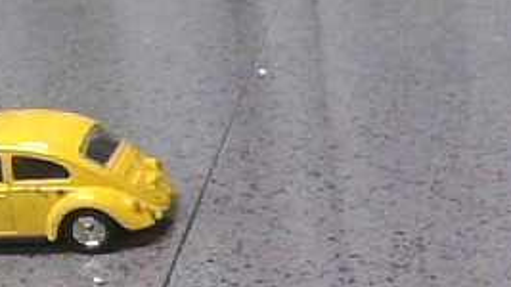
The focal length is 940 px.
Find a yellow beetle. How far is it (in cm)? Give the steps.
Location: (12, 182)
Endpoints: (9, 109), (12, 238)
Apparent size = sqrt((12 - 9)**2 + (238 - 109)**2) = 129 px
Physical size ~ 4.8 cm
Depth = focal length * physical size / apparent size = 940 * 4.8 / 129 = 35.0 cm
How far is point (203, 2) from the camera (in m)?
0.625
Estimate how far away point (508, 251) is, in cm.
32.6
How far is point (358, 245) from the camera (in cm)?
33.1
